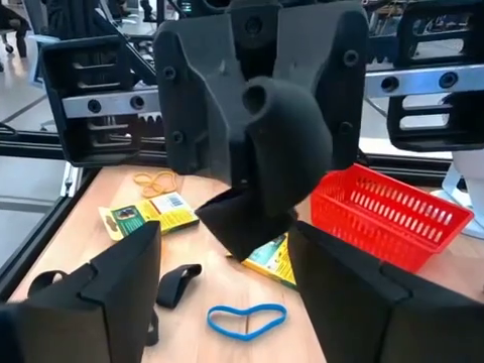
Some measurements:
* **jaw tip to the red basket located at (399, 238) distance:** 30.6 cm
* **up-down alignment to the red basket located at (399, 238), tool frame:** down 12.0 cm
